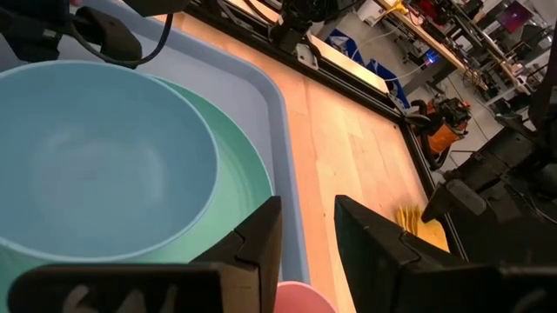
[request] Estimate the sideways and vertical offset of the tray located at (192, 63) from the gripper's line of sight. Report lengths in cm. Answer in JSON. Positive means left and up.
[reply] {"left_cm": 13.3, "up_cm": 4.1}
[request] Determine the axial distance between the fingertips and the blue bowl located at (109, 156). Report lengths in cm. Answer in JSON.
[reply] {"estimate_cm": 13.1}
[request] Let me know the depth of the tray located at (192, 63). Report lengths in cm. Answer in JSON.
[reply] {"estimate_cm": 39.4}
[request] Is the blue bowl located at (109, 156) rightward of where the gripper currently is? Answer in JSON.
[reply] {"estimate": false}
